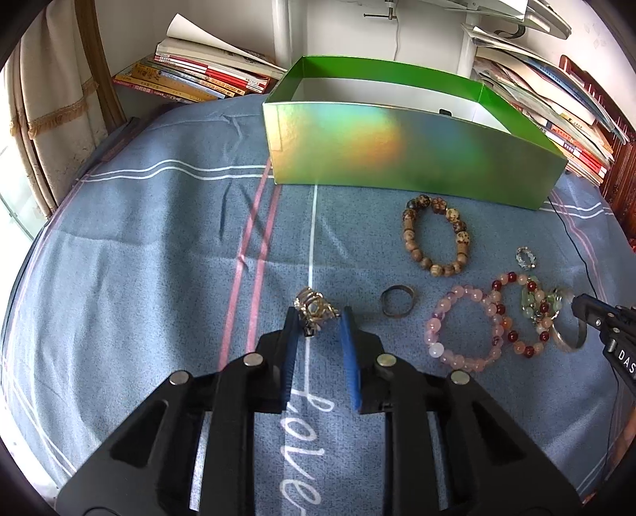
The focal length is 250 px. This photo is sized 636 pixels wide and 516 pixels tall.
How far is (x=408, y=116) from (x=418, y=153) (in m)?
0.031

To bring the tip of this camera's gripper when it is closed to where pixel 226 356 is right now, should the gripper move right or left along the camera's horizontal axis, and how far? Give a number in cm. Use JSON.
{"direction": "left", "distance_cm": 4.9}

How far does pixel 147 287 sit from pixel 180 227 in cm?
5.4

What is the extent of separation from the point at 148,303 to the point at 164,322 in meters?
0.022

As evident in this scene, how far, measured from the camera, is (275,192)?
0.617 ft

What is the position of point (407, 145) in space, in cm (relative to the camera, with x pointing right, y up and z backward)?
(6.3, 7.4, -15.2)

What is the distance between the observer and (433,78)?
247 millimetres

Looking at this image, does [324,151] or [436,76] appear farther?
[436,76]

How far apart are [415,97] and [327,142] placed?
228 millimetres

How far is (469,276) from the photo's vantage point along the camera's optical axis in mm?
142

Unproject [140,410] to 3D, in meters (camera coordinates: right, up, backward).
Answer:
(-0.049, -0.044, -0.044)

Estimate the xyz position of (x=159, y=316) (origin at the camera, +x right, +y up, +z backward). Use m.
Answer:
(-0.099, -0.041, -0.126)

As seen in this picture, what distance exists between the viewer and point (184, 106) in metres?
0.323

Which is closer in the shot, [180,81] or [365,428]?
[365,428]

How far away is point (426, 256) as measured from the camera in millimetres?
152

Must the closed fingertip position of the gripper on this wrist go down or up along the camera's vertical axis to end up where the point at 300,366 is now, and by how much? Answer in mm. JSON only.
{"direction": "down", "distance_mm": 24}

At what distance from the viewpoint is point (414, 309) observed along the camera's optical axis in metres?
0.131

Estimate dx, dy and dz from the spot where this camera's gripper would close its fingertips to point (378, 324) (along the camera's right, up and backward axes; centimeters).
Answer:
(3.3, -0.5, 0.4)

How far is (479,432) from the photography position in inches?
1.57

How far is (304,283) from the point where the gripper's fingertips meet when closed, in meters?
0.021

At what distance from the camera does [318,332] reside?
12.5cm

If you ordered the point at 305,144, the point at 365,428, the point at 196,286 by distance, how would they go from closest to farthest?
1. the point at 365,428
2. the point at 196,286
3. the point at 305,144

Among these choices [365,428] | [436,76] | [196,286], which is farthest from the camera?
[436,76]

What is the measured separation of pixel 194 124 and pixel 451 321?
37.0 cm

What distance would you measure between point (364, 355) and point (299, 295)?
0.183 ft

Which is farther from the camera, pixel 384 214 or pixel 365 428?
pixel 384 214

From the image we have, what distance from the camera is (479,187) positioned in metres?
0.171
